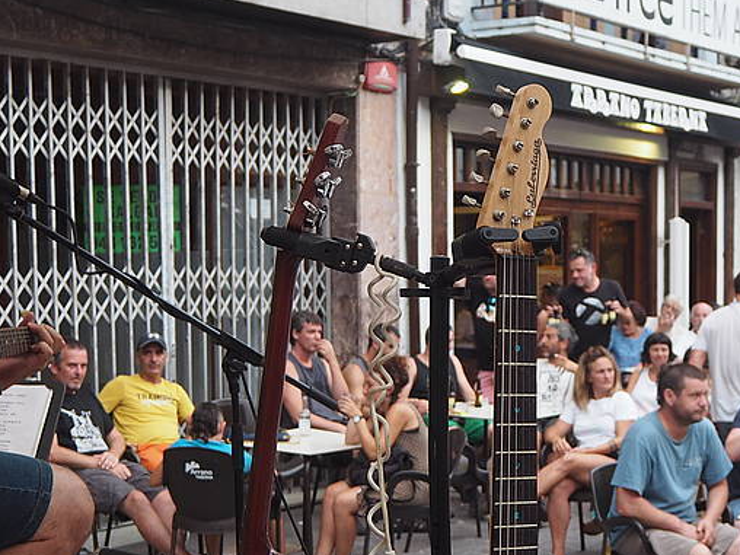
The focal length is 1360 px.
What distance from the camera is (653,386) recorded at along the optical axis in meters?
8.98

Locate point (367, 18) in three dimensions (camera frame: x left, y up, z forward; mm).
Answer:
(10, 1839, 9870)

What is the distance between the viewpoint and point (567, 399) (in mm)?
8482

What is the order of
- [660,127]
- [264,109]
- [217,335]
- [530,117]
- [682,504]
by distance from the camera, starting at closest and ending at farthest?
[530,117]
[217,335]
[682,504]
[264,109]
[660,127]

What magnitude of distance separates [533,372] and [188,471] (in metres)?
4.30

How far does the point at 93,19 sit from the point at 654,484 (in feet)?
14.4

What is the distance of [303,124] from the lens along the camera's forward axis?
10.2m

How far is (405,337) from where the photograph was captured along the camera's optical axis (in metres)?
10.3

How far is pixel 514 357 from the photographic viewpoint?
8.07ft

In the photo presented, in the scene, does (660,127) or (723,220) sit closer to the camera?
(660,127)

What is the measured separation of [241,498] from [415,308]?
762cm

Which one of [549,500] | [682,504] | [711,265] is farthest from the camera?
[711,265]

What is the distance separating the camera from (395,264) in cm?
252

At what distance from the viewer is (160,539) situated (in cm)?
709

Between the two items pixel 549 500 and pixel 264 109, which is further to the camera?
pixel 264 109

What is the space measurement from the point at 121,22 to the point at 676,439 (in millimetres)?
4312

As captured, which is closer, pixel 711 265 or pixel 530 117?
pixel 530 117

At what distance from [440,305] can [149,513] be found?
4.88 metres

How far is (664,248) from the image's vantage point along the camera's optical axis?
14.3 meters

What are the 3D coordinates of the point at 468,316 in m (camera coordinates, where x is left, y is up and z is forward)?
(-0.86, -0.35, 11.80)

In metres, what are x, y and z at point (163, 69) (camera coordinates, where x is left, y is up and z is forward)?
(1.32, 1.32, 8.89)

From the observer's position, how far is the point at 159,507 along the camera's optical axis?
7195 millimetres

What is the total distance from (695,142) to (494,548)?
13206 millimetres
